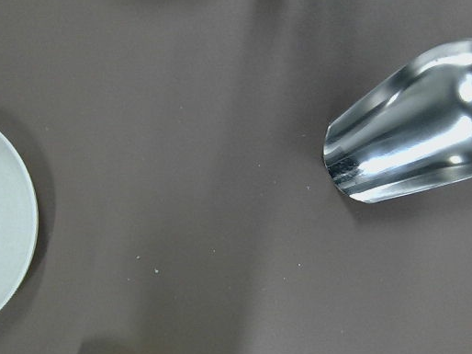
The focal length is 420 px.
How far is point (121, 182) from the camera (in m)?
0.362
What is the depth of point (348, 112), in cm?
33.7
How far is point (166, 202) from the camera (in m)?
0.358
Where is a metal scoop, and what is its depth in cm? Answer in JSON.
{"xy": [449, 117], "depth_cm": 31.4}
